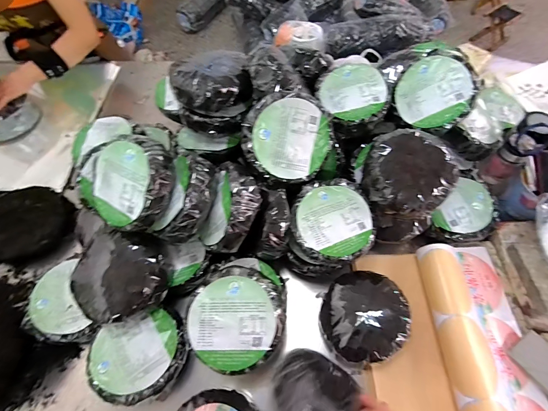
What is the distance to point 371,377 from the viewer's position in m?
0.559

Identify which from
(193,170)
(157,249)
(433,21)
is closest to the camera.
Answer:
(193,170)

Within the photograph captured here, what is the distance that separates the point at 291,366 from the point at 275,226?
0.846ft

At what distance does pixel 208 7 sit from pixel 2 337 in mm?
2548

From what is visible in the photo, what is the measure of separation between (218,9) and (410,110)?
7.768 ft

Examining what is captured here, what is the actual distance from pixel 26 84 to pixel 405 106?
1.139 metres

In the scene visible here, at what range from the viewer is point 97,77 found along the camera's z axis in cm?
119.1

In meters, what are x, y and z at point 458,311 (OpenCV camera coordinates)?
(0.373, 0.215, 0.567)

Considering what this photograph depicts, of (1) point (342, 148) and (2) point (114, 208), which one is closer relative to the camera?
(2) point (114, 208)

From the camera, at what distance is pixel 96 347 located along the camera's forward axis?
57.7 centimetres

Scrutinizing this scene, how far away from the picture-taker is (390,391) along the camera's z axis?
0.579m

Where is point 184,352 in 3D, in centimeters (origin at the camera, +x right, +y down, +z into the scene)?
(-16.9, 28.2, 57.3)

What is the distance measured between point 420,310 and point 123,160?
667 mm

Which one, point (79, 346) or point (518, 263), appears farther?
point (79, 346)

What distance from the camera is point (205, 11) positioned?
236.1cm

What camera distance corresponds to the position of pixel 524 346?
53.6 centimetres

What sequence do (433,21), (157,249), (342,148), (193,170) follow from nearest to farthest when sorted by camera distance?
(193,170), (157,249), (342,148), (433,21)

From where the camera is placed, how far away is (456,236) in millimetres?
635

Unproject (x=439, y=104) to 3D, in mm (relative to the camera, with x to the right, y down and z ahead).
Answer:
(363, -221, 624)

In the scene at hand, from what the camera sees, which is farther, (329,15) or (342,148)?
(329,15)

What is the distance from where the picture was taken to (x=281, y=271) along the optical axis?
69.3 cm

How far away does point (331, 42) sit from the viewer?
181.0 centimetres

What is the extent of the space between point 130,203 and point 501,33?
2709 millimetres
